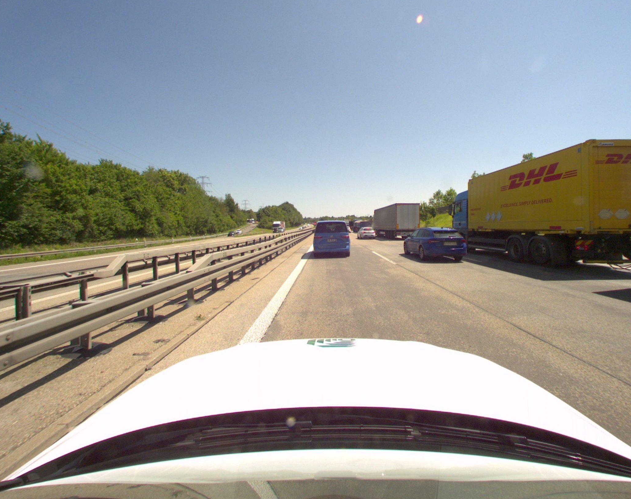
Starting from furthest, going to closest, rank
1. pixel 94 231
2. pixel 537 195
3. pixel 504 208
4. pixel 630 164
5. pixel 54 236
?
pixel 94 231
pixel 54 236
pixel 504 208
pixel 537 195
pixel 630 164

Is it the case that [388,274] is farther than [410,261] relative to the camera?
No

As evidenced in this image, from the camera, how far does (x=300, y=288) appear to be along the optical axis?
752 centimetres

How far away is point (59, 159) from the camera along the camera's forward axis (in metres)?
34.5

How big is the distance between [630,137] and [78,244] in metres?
45.8

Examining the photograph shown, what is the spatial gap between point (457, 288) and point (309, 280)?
3.87 metres

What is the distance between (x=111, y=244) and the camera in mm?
41032

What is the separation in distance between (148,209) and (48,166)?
17595 mm

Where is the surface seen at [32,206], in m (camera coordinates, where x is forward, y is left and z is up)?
(28.76, 26.37, 4.01)

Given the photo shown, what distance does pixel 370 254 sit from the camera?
16.0 meters

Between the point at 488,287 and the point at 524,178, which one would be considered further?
the point at 524,178

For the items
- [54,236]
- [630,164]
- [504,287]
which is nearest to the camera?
[504,287]

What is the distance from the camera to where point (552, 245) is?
995 centimetres

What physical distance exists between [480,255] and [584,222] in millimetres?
5833

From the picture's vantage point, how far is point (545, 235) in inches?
405

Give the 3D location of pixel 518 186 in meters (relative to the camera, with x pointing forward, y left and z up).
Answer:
(11.43, -8.16, 2.49)

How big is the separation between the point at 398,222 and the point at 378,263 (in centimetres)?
2019

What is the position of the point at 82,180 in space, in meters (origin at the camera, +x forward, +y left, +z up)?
(36.74, 28.11, 8.38)

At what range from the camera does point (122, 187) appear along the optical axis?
4619cm

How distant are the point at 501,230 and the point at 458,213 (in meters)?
2.80

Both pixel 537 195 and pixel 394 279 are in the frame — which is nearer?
pixel 394 279

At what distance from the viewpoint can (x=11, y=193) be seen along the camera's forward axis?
86.4 feet

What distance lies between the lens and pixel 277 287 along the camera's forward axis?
7.71m
